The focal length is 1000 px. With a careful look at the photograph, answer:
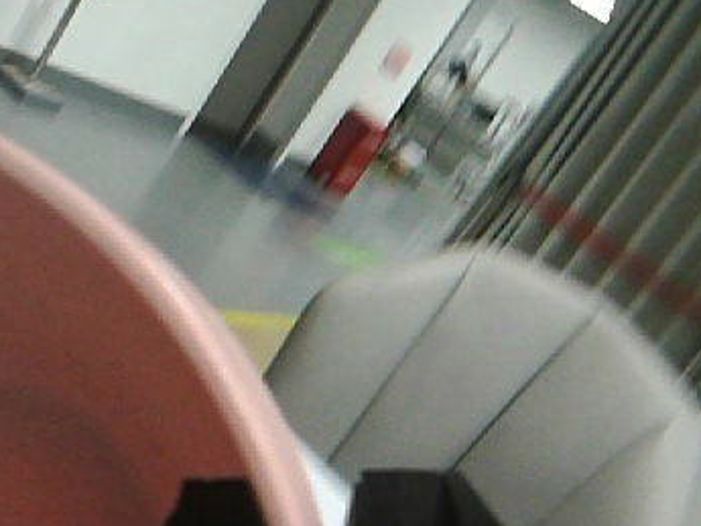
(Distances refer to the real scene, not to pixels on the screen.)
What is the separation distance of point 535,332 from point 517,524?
22.7 cm

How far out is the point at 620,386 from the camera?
115.2 cm

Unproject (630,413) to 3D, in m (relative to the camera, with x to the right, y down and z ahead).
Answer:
(0.311, 0.167, 1.131)

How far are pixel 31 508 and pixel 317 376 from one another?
101.4 cm

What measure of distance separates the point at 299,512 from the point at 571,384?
3.645ft

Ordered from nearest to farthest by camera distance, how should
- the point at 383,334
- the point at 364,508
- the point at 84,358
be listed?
the point at 364,508, the point at 84,358, the point at 383,334

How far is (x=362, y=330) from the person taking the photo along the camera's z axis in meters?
1.17

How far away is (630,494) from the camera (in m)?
1.06

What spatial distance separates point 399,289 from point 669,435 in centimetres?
33.5

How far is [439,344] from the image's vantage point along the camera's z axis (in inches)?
47.24

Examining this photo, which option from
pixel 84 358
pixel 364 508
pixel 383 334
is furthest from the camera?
pixel 383 334

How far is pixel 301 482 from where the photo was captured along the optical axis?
10.6cm

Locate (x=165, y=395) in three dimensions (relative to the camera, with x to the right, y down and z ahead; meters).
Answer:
(-0.025, 0.018, 0.136)

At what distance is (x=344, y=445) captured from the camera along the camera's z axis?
120.1cm

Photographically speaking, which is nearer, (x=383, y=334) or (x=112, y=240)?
(x=112, y=240)

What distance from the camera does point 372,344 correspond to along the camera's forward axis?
117.5 centimetres

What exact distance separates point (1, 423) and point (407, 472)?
2.71 inches

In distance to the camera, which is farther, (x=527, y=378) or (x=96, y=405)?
(x=527, y=378)

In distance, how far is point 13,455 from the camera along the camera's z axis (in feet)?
0.49

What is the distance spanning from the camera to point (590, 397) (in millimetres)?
1157

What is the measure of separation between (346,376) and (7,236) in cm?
105.9

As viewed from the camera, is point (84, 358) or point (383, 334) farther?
point (383, 334)

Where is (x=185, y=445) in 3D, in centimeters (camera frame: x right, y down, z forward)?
(-2.3, 2.5, 13.8)
